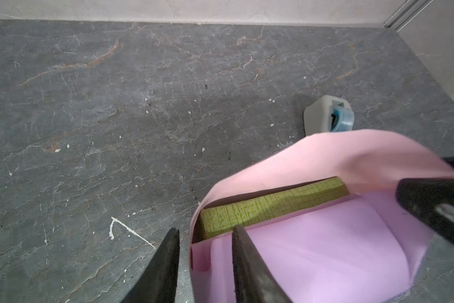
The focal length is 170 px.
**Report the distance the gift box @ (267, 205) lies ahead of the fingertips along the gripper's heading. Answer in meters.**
0.035

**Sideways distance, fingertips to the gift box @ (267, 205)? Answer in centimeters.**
4.8 to the right

